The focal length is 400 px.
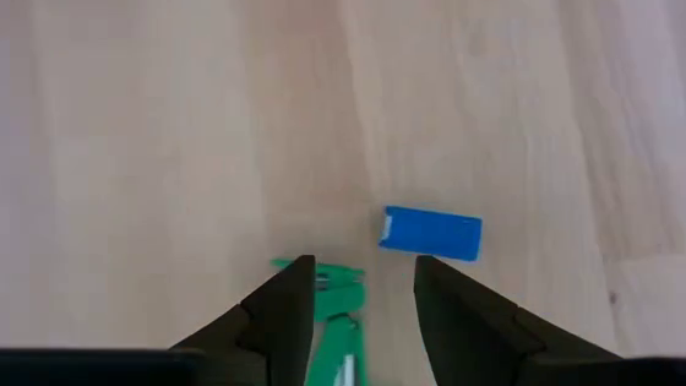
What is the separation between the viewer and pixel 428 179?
0.18m

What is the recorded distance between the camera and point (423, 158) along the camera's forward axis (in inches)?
6.96

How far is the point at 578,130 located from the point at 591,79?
2.3cm

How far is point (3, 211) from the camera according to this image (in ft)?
0.57

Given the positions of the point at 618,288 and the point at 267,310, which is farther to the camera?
the point at 618,288

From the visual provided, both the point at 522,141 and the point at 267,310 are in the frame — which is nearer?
the point at 267,310

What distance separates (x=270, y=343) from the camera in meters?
0.06

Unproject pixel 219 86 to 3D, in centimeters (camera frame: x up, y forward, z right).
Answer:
(4.8, 17.8, -5.6)

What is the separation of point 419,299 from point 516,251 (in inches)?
3.70

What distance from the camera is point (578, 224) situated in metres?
0.18

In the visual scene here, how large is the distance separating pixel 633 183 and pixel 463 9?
0.11m

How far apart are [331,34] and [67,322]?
0.18 m

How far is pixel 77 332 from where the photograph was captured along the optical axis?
0.17 m

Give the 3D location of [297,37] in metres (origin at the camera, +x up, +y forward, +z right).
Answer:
(0.070, 0.179, -0.021)

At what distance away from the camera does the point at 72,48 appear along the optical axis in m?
0.18

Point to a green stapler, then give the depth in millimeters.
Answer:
(336,362), 163 millimeters

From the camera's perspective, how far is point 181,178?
0.18 meters
